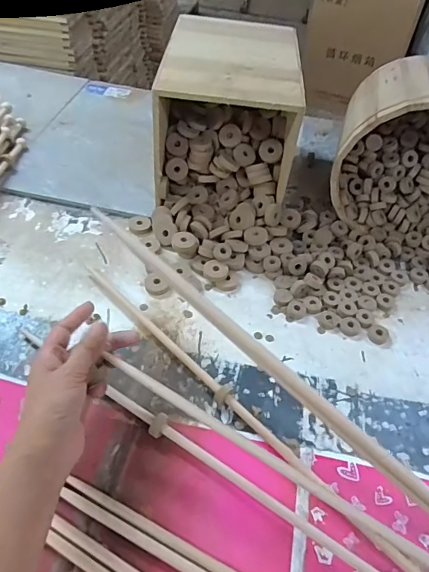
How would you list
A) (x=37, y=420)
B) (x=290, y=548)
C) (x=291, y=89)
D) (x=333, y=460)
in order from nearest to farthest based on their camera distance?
(x=37, y=420)
(x=290, y=548)
(x=333, y=460)
(x=291, y=89)

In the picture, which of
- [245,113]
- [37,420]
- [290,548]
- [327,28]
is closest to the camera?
[37,420]

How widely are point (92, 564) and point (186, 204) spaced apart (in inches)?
18.90

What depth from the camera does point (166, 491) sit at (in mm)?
439

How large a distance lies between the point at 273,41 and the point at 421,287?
1.464 ft

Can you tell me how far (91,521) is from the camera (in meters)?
0.409

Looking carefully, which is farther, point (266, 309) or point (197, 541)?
point (266, 309)

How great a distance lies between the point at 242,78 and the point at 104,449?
49.5 cm

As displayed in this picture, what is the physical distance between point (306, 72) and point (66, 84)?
1538 mm

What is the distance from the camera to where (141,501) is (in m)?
0.430

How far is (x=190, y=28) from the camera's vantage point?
0.696 m

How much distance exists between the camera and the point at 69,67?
42.13 inches

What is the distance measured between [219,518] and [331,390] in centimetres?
19.4

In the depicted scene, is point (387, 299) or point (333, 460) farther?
point (387, 299)

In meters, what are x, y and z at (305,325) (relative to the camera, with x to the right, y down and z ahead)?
(0.122, 0.053, 0.583)

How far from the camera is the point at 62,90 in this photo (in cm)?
92.3

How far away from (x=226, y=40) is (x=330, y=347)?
1.635 ft

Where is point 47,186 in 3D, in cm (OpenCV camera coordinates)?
(-27.7, -16.6, 72.4)

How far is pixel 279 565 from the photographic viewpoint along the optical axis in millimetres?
400

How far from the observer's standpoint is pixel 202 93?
558 mm

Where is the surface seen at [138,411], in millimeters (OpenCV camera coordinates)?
(-83, 137, 476)

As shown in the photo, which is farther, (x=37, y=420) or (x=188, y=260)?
(x=188, y=260)

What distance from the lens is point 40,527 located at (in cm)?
32.4
